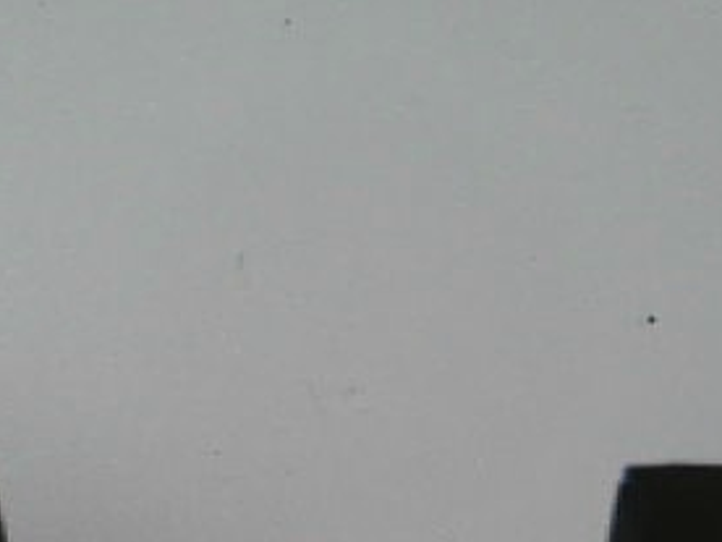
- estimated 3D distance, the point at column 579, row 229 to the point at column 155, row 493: 19.1 cm
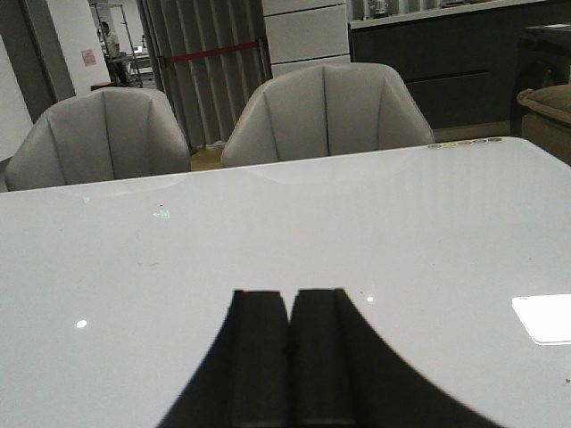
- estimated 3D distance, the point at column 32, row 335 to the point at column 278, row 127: 72.2 cm
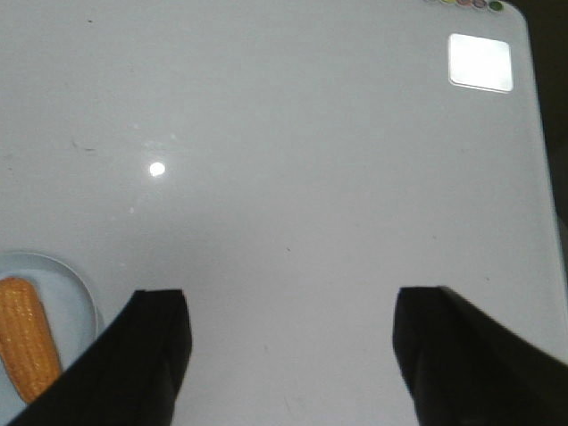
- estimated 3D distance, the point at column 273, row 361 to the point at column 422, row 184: 30.0 cm
